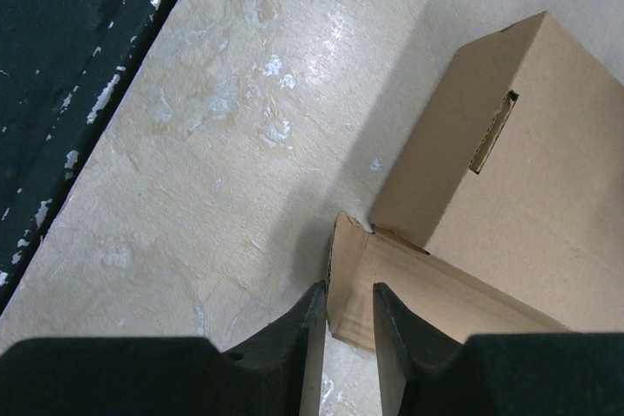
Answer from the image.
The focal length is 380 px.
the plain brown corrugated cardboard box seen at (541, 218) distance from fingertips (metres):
0.074
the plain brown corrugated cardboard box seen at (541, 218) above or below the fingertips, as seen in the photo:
above
